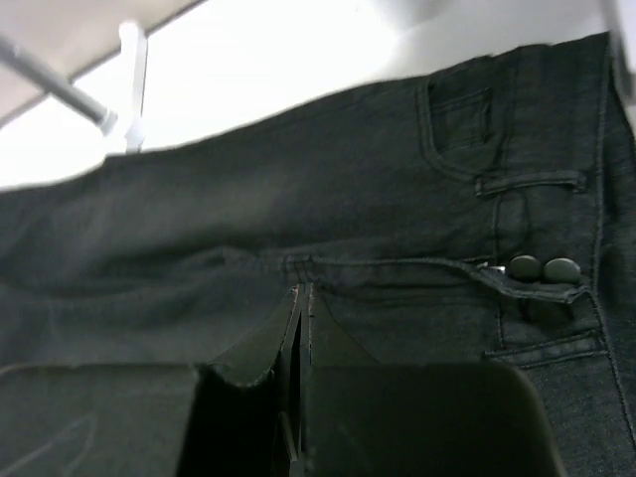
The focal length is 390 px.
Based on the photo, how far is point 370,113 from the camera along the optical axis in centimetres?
31.6

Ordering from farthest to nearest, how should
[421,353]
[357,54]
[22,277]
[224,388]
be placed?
1. [22,277]
2. [357,54]
3. [421,353]
4. [224,388]

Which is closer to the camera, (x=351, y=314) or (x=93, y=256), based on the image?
(x=351, y=314)

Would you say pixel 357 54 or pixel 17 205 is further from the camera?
pixel 17 205

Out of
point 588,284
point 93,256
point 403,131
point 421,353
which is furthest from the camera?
point 93,256

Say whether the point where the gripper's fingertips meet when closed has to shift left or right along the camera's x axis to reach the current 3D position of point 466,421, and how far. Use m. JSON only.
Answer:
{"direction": "right", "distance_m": 0.017}

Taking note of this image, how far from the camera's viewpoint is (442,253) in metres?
0.24

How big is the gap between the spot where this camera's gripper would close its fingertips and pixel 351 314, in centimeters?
12.4

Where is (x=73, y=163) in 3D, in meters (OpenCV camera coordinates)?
(-0.360, -0.113, 0.566)

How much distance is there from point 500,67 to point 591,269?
0.501 ft

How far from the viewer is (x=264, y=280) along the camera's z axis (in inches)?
11.99

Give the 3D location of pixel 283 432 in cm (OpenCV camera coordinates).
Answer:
(-0.6, 3.0, 6.1)

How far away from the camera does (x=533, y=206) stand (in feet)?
0.73

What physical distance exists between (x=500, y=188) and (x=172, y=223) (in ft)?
0.96

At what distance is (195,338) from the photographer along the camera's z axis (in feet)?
1.03

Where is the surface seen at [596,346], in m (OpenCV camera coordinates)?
(0.142, 0.054, 0.199)

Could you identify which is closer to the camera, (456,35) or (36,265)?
(456,35)

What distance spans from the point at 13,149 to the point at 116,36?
29.2 cm

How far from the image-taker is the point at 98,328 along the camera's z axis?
38.8 centimetres

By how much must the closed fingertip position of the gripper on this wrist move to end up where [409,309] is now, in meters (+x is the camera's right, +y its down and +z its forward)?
(0.062, 0.024, 0.101)

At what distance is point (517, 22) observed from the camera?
0.29 meters

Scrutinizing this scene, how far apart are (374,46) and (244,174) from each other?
0.543 feet

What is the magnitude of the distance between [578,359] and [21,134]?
87.2 centimetres

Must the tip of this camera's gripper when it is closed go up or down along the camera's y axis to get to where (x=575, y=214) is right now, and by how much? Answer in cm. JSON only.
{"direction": "up", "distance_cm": 3.4}

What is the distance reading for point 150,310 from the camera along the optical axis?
1.176ft

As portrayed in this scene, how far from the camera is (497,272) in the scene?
221 mm

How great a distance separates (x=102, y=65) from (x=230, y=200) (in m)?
0.45
